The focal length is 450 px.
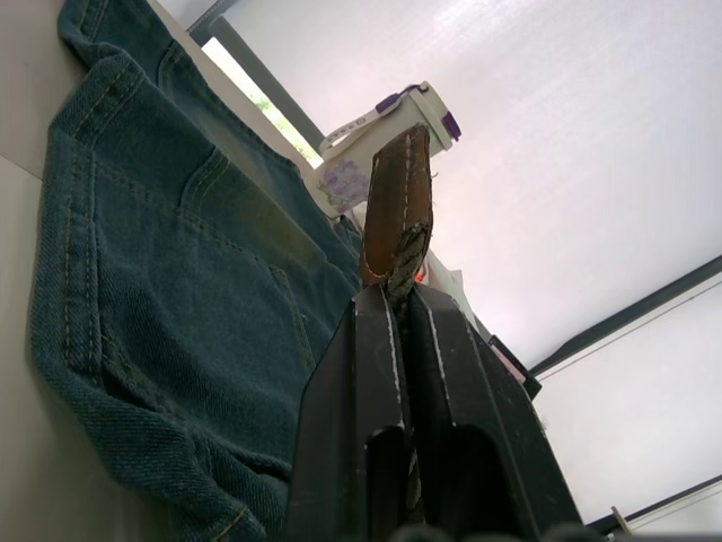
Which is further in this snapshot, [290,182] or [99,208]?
[290,182]

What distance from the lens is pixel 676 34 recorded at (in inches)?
33.42

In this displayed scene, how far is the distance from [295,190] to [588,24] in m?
0.708

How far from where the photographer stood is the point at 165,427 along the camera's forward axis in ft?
0.459

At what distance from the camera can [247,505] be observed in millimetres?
153

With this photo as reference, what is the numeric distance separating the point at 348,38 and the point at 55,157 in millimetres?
659

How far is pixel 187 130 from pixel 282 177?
186 millimetres

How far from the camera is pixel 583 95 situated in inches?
35.17

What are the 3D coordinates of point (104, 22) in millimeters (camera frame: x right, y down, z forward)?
(-167, -167, 287)

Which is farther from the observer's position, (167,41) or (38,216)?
(167,41)

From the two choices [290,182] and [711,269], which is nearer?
[290,182]

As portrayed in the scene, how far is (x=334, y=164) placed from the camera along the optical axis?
1.741ft

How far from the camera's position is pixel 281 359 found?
0.822ft

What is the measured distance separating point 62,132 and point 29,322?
0.358 ft

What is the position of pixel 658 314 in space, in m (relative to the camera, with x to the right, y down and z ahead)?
(0.868, 0.111, 1.272)

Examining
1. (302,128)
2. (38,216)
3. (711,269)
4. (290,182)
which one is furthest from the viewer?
(711,269)

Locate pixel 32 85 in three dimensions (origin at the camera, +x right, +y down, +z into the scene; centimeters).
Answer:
(-15.6, -9.1, 21.0)

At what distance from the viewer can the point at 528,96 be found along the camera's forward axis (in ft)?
2.860

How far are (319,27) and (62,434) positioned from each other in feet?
2.438

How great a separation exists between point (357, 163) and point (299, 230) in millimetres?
196

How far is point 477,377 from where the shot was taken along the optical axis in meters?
0.065

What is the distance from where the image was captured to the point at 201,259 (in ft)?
0.788

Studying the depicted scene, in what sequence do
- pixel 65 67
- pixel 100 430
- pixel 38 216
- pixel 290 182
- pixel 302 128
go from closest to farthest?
pixel 100 430, pixel 38 216, pixel 65 67, pixel 290 182, pixel 302 128
